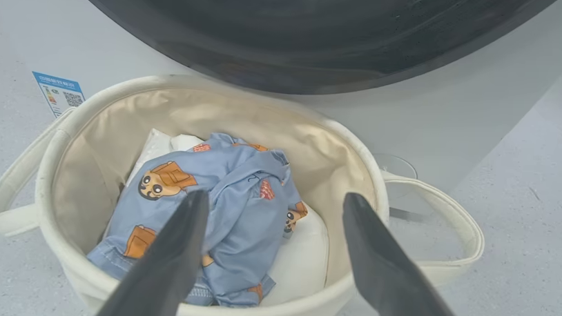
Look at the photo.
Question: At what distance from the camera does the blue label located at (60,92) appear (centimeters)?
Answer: approximately 46.4 cm

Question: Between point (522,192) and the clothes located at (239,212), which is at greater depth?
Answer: point (522,192)

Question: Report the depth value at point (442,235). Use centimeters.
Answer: approximately 52.1 cm

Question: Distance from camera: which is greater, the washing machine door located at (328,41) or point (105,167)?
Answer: point (105,167)

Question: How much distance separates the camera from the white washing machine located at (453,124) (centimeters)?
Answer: approximately 37.6 cm

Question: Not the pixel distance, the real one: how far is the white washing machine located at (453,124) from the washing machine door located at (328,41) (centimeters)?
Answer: approximately 18.3 cm

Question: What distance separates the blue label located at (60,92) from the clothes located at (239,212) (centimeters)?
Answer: approximately 34.5 cm

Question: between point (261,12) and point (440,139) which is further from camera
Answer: point (440,139)

